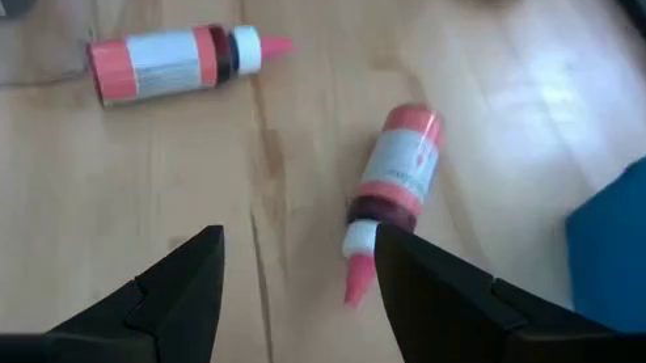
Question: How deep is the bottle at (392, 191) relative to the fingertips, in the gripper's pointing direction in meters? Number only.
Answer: 0.103

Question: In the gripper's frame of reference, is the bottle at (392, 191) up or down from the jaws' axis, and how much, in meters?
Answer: down by 0.028

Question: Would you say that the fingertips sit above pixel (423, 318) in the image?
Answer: yes

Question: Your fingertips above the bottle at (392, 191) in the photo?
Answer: no

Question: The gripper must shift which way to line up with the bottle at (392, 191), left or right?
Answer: right

